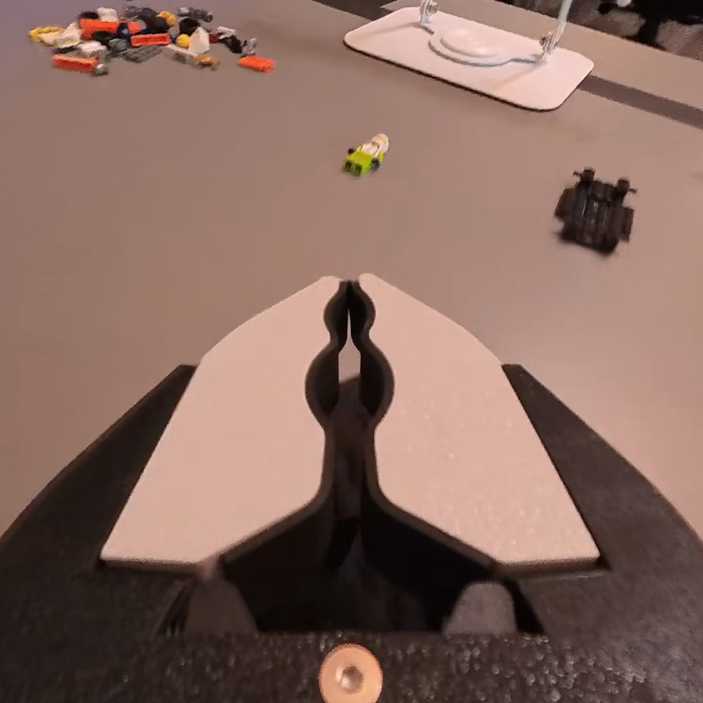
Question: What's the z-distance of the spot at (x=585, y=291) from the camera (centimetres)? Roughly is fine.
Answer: About 30cm.

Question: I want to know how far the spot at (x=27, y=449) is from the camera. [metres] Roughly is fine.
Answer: About 0.20m.

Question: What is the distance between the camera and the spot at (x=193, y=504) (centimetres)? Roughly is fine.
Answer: About 7cm.

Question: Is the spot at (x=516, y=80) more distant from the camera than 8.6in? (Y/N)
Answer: Y.

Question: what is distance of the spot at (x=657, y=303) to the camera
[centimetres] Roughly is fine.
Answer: About 30cm.

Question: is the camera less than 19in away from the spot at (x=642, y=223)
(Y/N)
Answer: Y.

